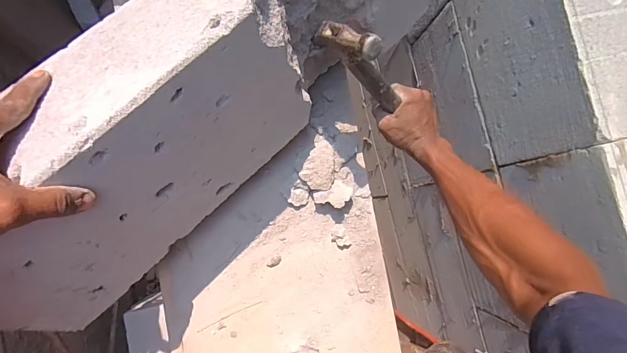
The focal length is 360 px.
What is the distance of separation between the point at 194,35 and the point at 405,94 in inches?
11.37

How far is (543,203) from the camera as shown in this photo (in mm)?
523

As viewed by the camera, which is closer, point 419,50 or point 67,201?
point 67,201

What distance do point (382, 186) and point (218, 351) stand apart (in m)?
0.834

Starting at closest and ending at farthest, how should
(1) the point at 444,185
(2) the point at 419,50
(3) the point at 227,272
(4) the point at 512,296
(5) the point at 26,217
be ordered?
1. (5) the point at 26,217
2. (4) the point at 512,296
3. (1) the point at 444,185
4. (3) the point at 227,272
5. (2) the point at 419,50

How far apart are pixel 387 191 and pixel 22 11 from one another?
1.369 m

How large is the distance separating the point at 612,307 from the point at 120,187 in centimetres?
39.0

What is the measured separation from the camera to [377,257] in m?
0.509

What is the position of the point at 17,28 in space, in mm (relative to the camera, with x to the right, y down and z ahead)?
(-1002, -500, 1240)

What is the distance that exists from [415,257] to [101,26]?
96.5cm

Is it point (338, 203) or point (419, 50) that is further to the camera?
point (419, 50)

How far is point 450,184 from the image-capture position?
0.425 meters

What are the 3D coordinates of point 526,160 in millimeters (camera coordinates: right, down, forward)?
(318, -24, 544)

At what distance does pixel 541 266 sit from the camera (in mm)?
322

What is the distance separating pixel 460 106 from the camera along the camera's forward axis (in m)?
0.672

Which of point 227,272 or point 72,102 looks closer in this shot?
point 72,102

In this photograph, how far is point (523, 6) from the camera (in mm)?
487

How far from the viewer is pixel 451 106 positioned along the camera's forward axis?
0.704m

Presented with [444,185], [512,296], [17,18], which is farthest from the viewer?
[17,18]

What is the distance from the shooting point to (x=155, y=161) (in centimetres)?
32.6

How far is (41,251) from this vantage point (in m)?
0.297

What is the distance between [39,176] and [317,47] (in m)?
0.303

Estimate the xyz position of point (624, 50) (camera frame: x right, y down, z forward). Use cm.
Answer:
(36.6, -14.8, 43.0)
